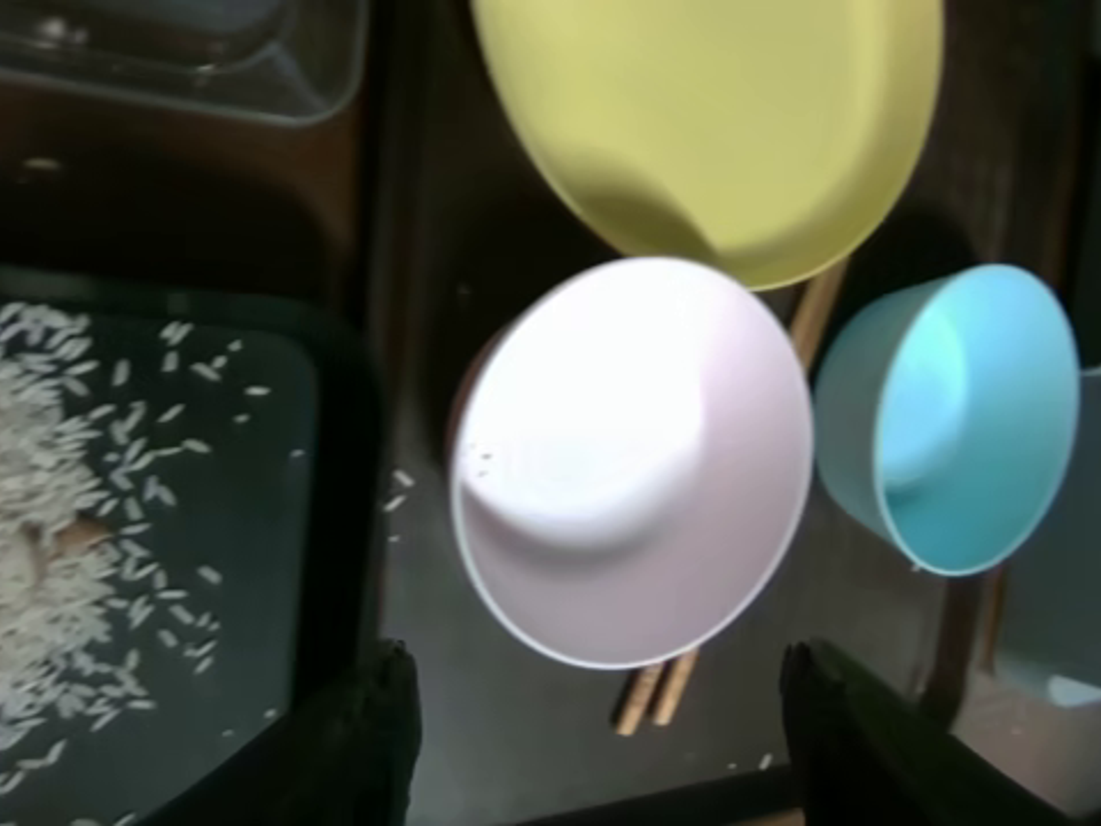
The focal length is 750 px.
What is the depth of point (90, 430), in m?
0.186
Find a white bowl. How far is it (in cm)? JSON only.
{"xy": [631, 446], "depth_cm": 25.9}
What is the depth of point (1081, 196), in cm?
36.0
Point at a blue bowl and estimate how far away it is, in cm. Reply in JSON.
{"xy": [948, 375], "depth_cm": 32.8}
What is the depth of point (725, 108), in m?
0.260
